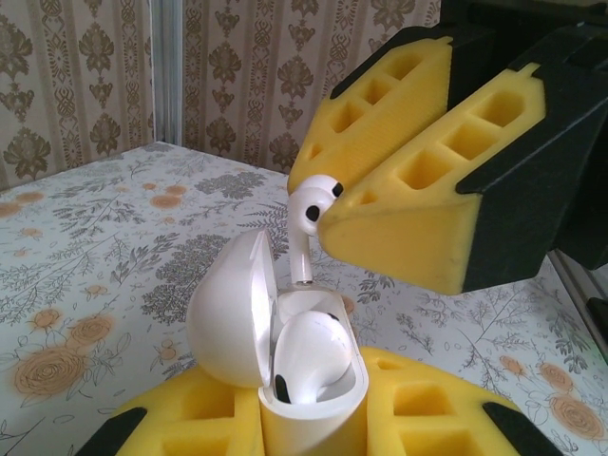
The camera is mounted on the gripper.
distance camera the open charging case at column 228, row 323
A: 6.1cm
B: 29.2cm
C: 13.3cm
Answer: A: 6.1cm
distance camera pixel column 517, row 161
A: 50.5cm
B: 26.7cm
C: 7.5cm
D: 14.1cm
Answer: C: 7.5cm
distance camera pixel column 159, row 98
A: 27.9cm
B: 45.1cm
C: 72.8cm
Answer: C: 72.8cm
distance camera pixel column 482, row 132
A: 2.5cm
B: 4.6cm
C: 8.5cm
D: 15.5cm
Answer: C: 8.5cm
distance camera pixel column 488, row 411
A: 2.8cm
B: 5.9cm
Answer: B: 5.9cm
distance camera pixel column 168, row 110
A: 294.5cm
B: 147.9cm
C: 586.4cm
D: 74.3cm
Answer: D: 74.3cm
